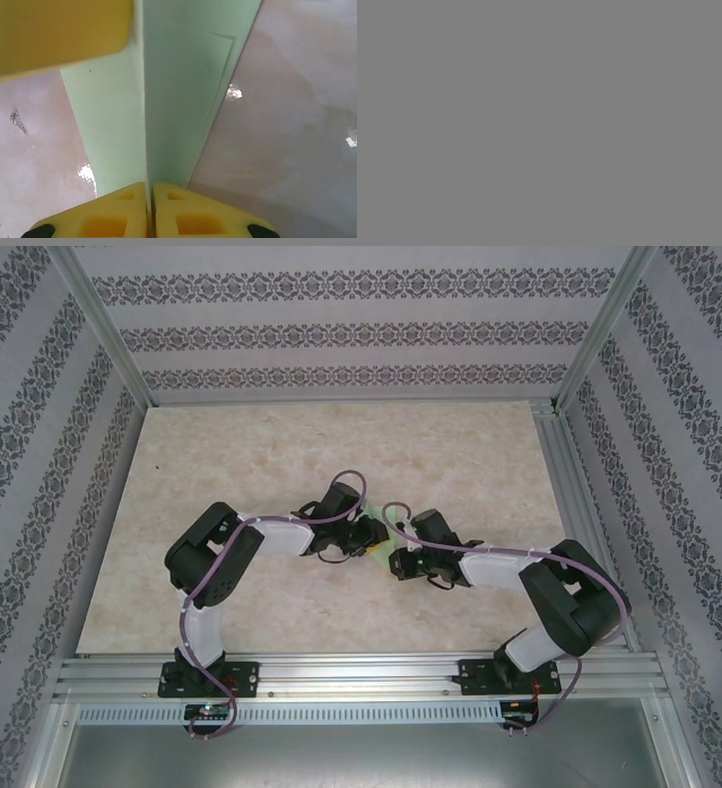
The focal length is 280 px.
(1) How far does the hand have to reach forward to get level with the paper at pixel (179, 59)?
Solution: 0.7 inches
(2) Which way is the paper at pixel (179, 59) from the fingertips, left or right, and how far?
Solution: right 0.3 inches
(3) From the hand camera, give the paper at pixel (179, 59)'s vertical offset from the gripper centerline.
Solution: up 1.6 inches
